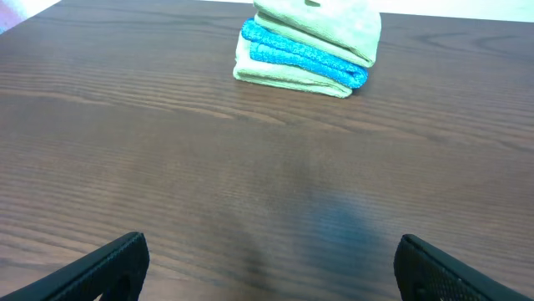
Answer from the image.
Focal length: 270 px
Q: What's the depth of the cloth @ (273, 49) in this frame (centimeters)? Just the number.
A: 32
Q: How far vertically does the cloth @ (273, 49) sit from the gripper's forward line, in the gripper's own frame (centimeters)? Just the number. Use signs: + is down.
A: -4
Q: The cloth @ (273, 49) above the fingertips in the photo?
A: yes
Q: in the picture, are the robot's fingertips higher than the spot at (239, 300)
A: yes
